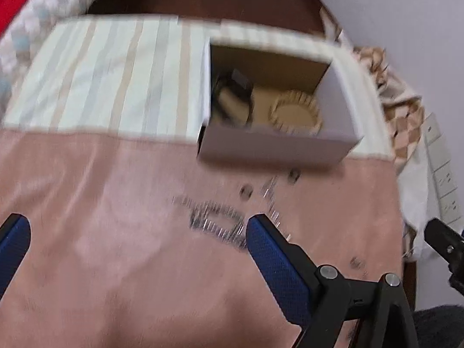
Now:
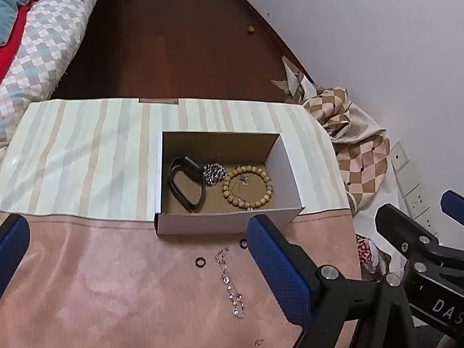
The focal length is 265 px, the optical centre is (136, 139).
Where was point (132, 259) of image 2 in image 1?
[169, 182]
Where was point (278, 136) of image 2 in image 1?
[328, 66]
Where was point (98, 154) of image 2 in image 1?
[133, 68]
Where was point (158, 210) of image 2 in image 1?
[206, 122]
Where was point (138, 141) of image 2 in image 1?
[177, 57]
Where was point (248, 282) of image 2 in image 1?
[297, 220]
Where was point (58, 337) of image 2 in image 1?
[73, 275]
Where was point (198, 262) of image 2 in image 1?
[243, 191]
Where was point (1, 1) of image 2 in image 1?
out of view
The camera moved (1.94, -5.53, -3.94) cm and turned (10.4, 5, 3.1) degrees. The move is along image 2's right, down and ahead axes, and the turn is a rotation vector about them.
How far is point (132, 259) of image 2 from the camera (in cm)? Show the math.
Match in image 1: (169, 182)
Lens distortion: too large to triangulate
Depth ≈ 30.6 cm
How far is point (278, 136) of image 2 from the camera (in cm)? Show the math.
Match in image 1: (328, 66)
Lens distortion: too large to triangulate
Depth ≈ 34.0 cm
